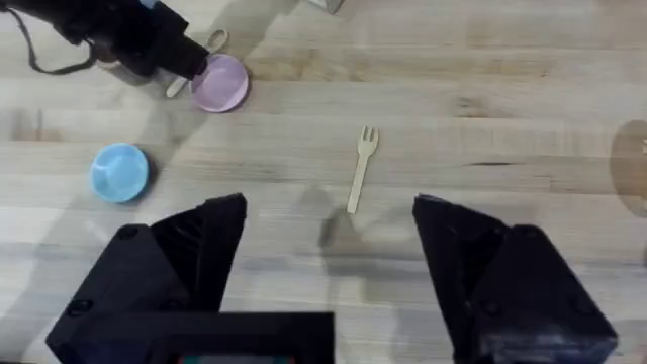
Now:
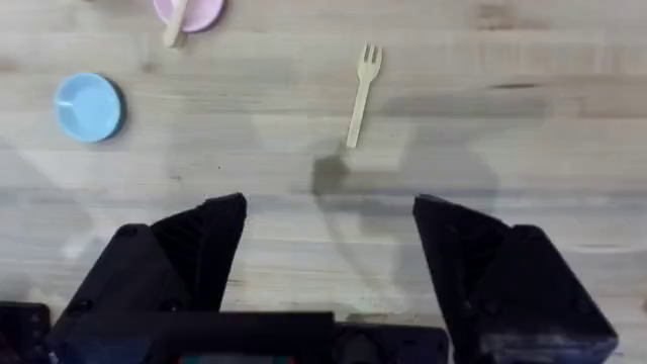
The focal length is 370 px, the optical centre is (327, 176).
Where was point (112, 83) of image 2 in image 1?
[144, 152]
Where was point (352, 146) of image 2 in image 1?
[352, 211]
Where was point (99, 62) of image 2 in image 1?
[135, 135]
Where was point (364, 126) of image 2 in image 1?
[363, 194]
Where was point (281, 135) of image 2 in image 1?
[289, 201]
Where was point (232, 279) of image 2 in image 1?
hidden
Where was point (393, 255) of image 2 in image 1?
[390, 318]
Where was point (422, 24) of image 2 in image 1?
[411, 112]
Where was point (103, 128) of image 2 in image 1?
[130, 191]
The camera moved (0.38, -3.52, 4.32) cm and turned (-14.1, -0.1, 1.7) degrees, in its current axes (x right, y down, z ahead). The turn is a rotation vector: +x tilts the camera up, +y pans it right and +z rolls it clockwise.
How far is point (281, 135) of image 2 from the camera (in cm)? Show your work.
Same point in image 1: (289, 201)
Lens distortion: small
Without the rotation = (289, 201) rotated by (14.1, 0.1, -1.7) degrees = (289, 110)
Parallax in y = 110 − 135 = -25 px
Pixels from centre = 110 − 176 = -66 px
Depth = (focal length × move down − pixels from centre × move ahead) ÷ parallax = (370 × (-3.52) − (-66) × 4.32) ÷ (-25) = (-1302.4 − (-285.12)) ÷ (-25) = -1017.28 ÷ (-25) = 40.7 cm
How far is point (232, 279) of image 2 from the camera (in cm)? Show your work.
Same point in image 1: hidden, so can't triangulate
Estimated depth ≈ 44.5 cm
